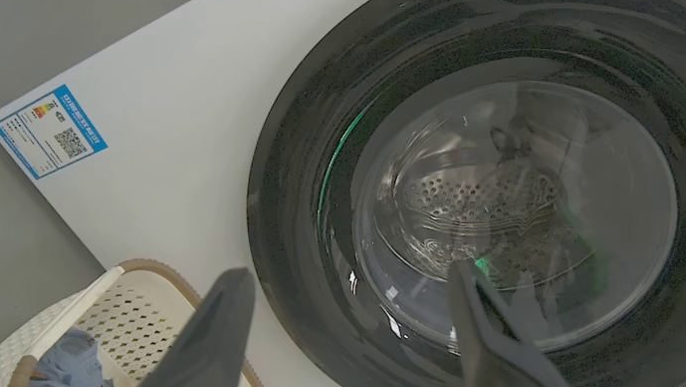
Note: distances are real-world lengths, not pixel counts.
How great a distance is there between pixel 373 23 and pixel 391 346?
32.0 centimetres

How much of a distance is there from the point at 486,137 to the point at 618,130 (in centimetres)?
10.9

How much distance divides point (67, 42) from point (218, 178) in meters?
0.341

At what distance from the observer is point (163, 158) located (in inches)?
18.22

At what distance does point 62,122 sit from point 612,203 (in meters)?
0.518

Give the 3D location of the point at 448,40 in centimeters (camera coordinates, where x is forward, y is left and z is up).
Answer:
(34.9, -7.7, 11.0)

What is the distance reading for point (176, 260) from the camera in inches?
20.74

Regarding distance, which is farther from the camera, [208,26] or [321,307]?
[321,307]

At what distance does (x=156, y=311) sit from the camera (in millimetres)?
518

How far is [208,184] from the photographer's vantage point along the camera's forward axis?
0.469 m

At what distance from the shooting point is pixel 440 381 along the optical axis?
19.97 inches

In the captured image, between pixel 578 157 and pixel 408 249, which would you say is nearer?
pixel 578 157

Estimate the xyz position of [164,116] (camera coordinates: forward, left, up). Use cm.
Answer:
(44.0, 15.7, 6.8)

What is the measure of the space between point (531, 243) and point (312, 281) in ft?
0.727

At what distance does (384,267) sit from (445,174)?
0.120 meters

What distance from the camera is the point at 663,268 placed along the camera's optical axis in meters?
0.440

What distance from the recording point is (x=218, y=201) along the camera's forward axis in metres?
0.477

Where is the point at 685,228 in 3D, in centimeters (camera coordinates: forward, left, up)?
(41.9, -30.7, -3.2)

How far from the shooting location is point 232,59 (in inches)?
15.84

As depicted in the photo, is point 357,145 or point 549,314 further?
point 549,314

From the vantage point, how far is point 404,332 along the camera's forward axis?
0.506 meters
